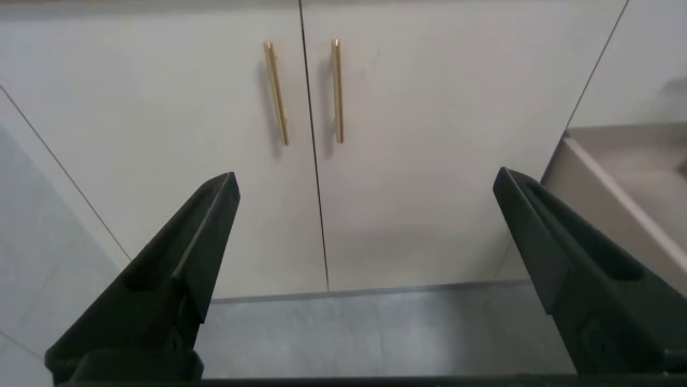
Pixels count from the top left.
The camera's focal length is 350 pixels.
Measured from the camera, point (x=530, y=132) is 54.5 cm away.
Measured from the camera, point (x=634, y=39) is 45.5 cm away.
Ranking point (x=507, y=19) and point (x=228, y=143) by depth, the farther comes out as point (x=228, y=143).
